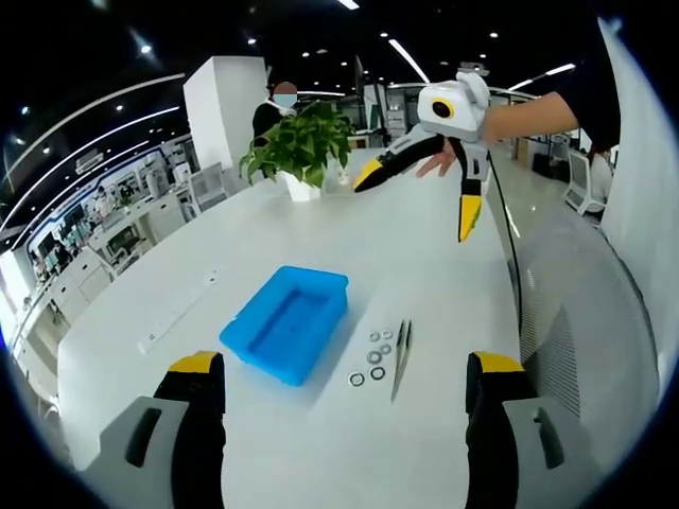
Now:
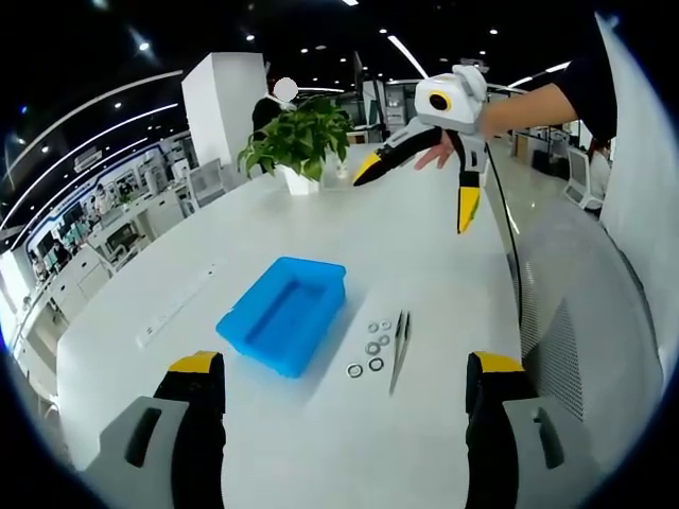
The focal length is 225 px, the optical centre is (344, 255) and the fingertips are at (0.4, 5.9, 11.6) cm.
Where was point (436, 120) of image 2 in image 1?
[439, 127]
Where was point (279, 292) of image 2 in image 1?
[281, 301]
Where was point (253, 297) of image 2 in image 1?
[255, 306]
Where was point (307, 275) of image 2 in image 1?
[309, 284]
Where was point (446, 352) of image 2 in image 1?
[446, 359]
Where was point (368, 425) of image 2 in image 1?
[370, 432]
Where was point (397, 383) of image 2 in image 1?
[398, 390]
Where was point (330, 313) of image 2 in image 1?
[332, 322]
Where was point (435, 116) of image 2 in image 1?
[438, 123]
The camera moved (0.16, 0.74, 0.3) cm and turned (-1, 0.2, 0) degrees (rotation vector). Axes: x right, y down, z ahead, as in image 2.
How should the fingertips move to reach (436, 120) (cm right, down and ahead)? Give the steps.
In image 1: (439, 127)
Lens distortion: too large to triangulate
Depth ≈ 21.9 cm
Right of the camera ≈ 11.2 cm
Down from the camera ≈ -16.4 cm
From the fingertips = (right, down, depth) − fingertips = (11.2, -16.4, 21.9) − (0.4, 5.9, 11.6) = (10.8, -22.3, 10.3) cm
Would closing now pinch that exact spot? no
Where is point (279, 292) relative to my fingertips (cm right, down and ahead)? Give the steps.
In image 1: (281, 301)
Lens distortion: small
With the camera's turn undone = (281, 301) rotated by (1, -0.2, 0) degrees = (280, 297)
Parallax in y = 297 − 292 = 5 px, too small to triangulate
Depth ≈ 35.5 cm
Right of the camera ≈ -10.6 cm
Down from the camera ≈ 6.0 cm
From the fingertips = (right, down, depth) − fingertips = (-10.6, 6.0, 35.5) − (0.4, 5.9, 11.6) = (-11.0, 0.1, 23.9) cm
Would closing now pinch that exact spot? no
